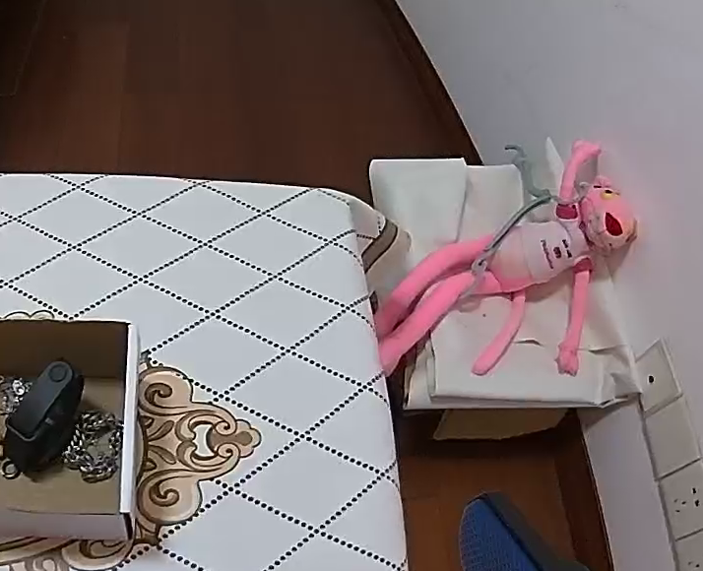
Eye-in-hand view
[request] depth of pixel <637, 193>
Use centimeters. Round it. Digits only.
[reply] 82
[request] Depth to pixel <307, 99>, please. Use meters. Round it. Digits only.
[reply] 1.38
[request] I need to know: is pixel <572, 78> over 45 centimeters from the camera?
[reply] yes
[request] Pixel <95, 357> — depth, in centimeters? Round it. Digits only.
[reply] 37
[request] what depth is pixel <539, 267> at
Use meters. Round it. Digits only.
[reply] 0.86
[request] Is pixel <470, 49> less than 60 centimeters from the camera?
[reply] no
